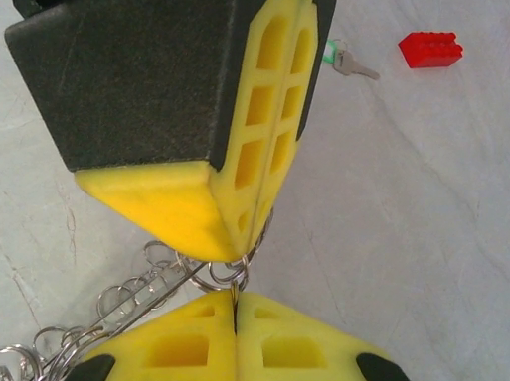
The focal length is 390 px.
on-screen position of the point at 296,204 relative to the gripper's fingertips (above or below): above
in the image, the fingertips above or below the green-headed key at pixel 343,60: below
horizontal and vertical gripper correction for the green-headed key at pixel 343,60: 0.105 m right, then 0.001 m up
